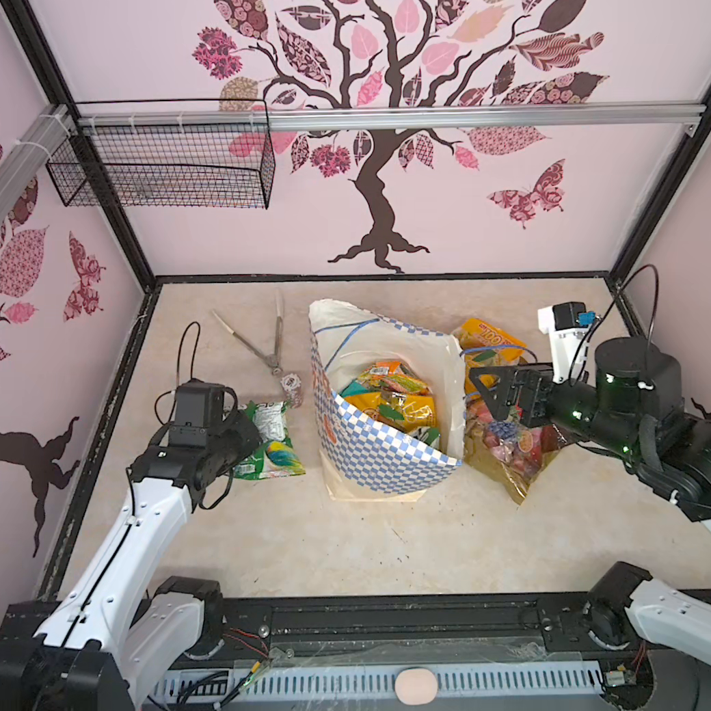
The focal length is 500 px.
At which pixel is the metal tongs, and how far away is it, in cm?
(275, 367), 105.7 cm
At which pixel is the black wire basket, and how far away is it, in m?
(150, 167), 1.241 m
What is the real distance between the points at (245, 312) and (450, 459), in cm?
66.7
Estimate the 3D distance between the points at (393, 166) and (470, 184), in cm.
17.9
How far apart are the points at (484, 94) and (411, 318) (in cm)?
48.9
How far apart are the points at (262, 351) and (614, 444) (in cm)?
76.0
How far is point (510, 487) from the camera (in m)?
0.846
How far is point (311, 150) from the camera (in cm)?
102.3
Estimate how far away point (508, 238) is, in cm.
119.8
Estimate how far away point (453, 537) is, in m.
0.850
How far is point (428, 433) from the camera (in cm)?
81.6
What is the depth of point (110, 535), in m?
0.497
